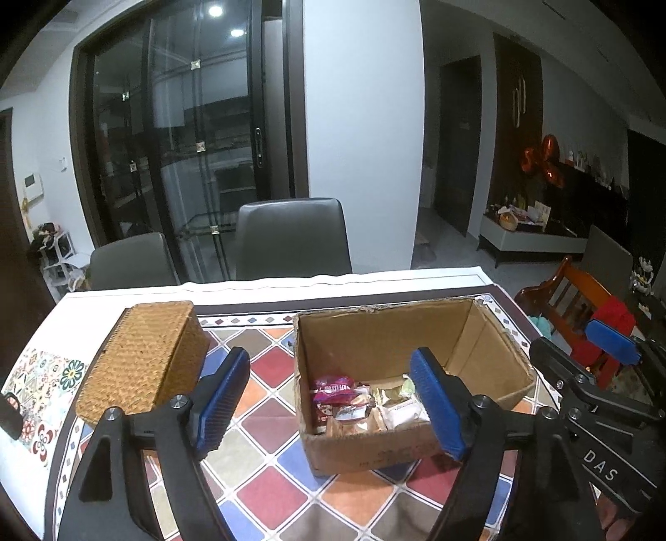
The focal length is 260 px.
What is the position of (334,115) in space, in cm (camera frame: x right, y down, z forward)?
(2.0, -78.7, 102.0)

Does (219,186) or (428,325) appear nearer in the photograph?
(428,325)

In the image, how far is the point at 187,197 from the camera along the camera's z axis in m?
1.29

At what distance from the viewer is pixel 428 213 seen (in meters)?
3.22

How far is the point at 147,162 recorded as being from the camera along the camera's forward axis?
3.748ft

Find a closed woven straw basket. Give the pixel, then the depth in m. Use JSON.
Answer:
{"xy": [144, 358], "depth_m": 0.288}

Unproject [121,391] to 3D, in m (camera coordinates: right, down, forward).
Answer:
(-0.278, 0.146, 0.234)

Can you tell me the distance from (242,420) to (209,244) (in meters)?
1.41

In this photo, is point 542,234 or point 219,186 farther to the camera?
point 542,234

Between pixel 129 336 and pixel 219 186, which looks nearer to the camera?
pixel 129 336

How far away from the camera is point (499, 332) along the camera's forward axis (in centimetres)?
24.7

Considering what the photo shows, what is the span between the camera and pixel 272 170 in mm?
1253

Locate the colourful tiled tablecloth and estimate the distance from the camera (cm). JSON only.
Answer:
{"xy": [267, 420], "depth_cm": 31.7}

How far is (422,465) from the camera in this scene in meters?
0.25

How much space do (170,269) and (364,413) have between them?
695mm

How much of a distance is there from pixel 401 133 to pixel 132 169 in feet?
5.29

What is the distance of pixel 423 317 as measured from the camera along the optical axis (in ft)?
0.98

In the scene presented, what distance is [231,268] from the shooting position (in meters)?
1.59

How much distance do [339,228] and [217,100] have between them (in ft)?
3.29

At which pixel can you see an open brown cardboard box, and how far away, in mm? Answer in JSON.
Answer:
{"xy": [375, 333], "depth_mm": 305}
